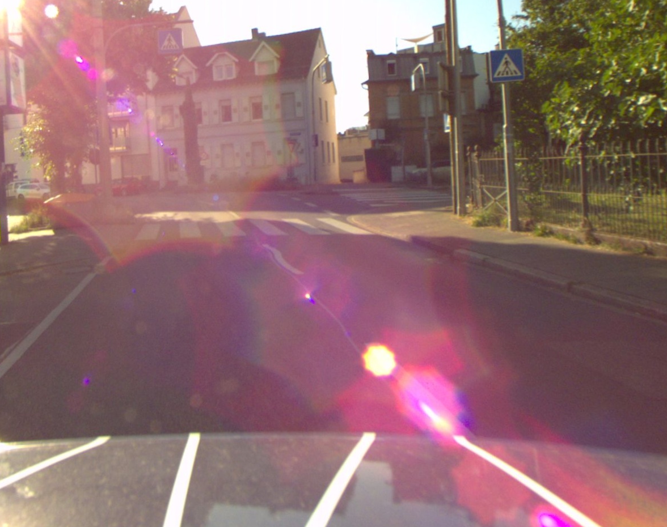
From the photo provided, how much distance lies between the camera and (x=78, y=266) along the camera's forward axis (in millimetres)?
8641

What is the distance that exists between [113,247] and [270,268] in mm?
4287

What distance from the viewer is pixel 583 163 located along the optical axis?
908cm

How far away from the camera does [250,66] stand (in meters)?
40.4

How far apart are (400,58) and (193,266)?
37.7 m

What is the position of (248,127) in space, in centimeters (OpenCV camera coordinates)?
(-674, -1062, 3958)

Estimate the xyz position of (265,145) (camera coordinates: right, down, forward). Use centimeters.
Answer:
(-544, -909, 3972)

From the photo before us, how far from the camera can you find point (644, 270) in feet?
26.8

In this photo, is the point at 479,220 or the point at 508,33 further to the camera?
the point at 508,33

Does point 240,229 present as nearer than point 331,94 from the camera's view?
Yes

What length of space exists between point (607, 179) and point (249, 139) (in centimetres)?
3339

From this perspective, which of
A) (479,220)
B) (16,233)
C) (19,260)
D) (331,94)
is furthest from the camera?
(331,94)

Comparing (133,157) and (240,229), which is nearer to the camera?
(240,229)

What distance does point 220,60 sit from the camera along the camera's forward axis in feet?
128

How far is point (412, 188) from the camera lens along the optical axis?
27.2 m

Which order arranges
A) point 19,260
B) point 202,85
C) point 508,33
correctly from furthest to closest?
1. point 202,85
2. point 508,33
3. point 19,260

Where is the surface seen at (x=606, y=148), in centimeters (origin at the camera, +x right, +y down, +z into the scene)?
(407, -188, 936)

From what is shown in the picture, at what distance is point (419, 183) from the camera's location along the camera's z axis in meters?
32.0

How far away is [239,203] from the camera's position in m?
22.4

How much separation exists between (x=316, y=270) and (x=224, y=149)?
34.0m

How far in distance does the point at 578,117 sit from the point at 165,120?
36.4 meters

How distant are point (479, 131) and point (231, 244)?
1446 inches

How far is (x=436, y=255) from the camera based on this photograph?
405 inches
